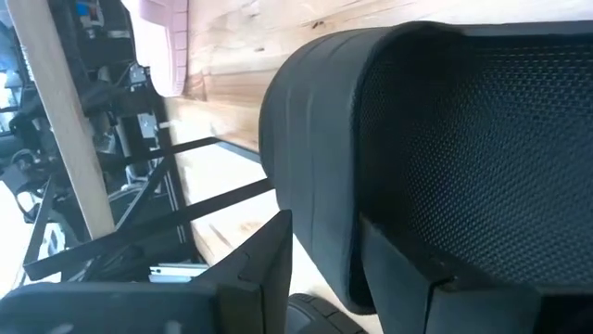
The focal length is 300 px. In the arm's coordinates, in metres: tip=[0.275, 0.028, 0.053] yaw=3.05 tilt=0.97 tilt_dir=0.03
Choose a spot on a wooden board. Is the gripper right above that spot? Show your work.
Wooden board: at (95, 203)
Spot straight below the gripper: (329, 218)
Gap right in the picture ≈ -0.120 m
Gap up in the picture ≈ -0.031 m (as if seen from straight overhead; perspective puts the point's pixel above the landing spot)
Picture right, in the arm's axes = (cos(yaw), sin(yaw)) = (cos(3.05), sin(3.05)) = (-0.996, 0.091)
Picture up, in the arm's axes = (-sin(yaw), cos(yaw)) = (-0.091, -0.996)
Move = gap right × picture right + gap up × picture up = -0.120 × (-0.996, 0.091) + (-0.031) × (-0.091, -0.996) = (0.122, 0.020) m
Target = tip + move = (0.275, 0.028) + (0.122, 0.020) = (0.397, 0.048) m
Distance to move = √(0.122² + 0.020²) = 0.124 m
Lined up (within 0.02 m)? 0.124 ≥ 0.02, so no
